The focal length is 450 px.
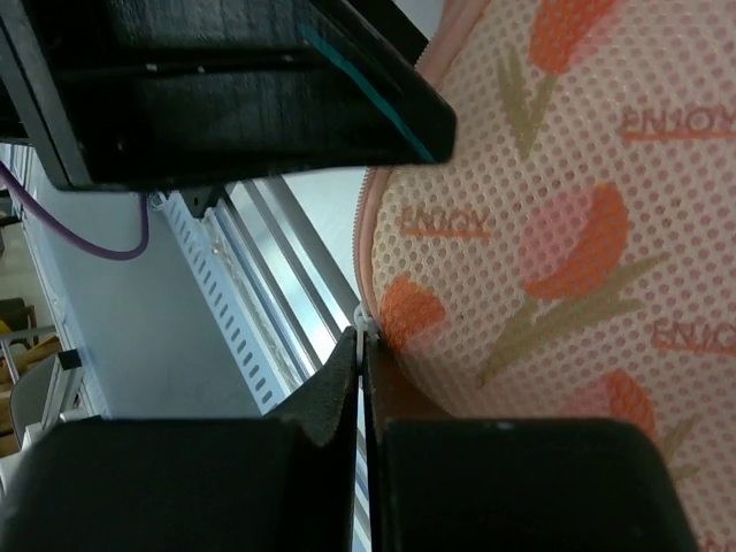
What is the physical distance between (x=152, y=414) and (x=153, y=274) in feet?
0.544

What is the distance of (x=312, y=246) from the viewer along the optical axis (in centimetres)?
27.9

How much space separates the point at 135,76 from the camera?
0.300 feet

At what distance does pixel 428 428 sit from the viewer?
34 mm

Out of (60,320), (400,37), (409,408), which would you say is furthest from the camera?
(60,320)

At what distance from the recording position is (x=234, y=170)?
0.098 meters

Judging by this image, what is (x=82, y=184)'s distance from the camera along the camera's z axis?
92 millimetres

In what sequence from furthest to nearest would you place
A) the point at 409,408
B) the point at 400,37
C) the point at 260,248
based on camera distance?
the point at 260,248 → the point at 400,37 → the point at 409,408

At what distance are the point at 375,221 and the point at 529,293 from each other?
4.4cm

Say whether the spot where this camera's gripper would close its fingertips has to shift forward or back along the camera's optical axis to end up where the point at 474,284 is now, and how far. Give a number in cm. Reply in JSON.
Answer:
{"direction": "back", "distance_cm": 3.3}

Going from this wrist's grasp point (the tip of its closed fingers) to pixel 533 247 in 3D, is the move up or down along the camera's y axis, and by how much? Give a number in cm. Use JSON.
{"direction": "up", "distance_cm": 2.8}

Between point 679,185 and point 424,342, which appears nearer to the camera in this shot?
point 679,185

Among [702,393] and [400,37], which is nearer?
[702,393]

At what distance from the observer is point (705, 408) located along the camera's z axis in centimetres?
9.7

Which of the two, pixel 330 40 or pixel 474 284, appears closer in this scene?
pixel 330 40

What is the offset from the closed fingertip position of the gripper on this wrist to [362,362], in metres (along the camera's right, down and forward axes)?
(0.001, 0.002, -0.030)

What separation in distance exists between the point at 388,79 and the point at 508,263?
2.05 inches

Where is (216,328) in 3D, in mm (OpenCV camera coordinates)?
(-123, 42, 370)

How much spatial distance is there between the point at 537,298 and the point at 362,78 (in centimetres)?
6.5

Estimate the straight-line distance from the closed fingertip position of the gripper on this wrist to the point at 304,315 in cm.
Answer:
14.8

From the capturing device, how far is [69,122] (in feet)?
0.279

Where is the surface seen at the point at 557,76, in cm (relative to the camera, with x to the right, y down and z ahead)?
(4.6, -4.8, 10.6)

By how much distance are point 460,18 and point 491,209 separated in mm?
49

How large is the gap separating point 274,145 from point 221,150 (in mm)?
12

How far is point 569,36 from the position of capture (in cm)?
10.6

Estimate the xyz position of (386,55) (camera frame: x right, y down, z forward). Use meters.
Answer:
(0.004, -0.045, 0.091)

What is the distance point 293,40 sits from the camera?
89 millimetres
